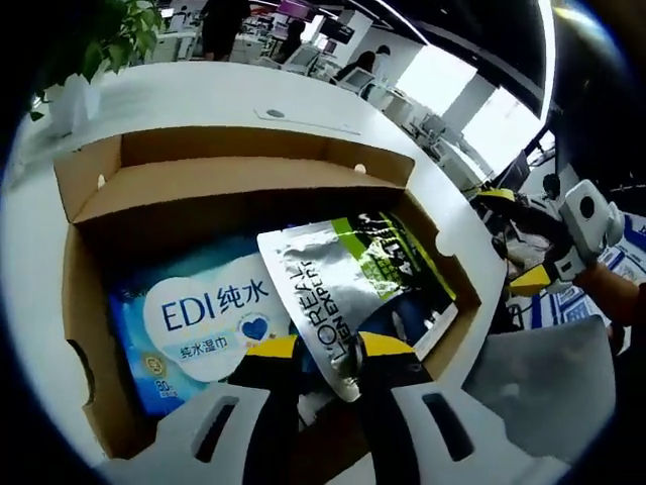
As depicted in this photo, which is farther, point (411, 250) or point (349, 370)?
point (411, 250)

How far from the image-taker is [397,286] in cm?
16.3

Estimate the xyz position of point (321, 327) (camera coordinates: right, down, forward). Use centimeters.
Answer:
(-0.5, 5.1, 11.8)

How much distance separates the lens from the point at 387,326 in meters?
0.14

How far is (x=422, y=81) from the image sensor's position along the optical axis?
3.88m

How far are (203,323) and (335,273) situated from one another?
95 mm

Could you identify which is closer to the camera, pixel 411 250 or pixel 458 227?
pixel 411 250

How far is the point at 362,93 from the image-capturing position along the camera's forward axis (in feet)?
9.47

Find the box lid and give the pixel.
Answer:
(241,162)

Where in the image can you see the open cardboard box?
[91, 304]

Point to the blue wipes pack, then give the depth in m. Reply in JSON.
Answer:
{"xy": [198, 318], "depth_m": 0.109}

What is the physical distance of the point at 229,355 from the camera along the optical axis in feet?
0.35

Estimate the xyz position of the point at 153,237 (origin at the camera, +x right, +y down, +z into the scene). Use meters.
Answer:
(-0.107, -0.002, 0.097)

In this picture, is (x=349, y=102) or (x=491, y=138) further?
(x=491, y=138)

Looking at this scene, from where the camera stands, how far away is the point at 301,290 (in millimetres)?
127

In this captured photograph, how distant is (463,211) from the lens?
60.6 centimetres

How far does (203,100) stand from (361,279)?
0.47 m

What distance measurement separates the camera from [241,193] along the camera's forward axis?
0.12 meters

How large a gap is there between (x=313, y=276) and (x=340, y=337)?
0.04 meters

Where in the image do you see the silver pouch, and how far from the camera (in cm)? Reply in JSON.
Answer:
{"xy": [344, 288], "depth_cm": 14.0}

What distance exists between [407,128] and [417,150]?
14.663ft
